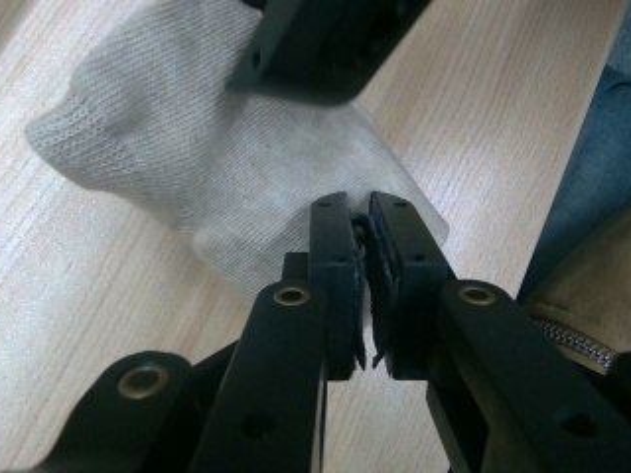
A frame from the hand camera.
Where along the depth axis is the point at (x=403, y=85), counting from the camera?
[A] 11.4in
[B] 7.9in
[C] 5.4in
[C] 5.4in
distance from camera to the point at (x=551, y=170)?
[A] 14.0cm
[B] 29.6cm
[A] 14.0cm
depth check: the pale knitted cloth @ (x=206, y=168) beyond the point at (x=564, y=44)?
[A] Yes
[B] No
[B] No
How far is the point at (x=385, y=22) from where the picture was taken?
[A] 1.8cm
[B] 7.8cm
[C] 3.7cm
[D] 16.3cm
[B] 7.8cm
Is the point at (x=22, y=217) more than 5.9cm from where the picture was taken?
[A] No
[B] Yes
[B] Yes
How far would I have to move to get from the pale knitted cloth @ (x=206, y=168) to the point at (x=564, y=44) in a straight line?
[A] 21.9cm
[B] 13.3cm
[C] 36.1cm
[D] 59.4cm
[B] 13.3cm
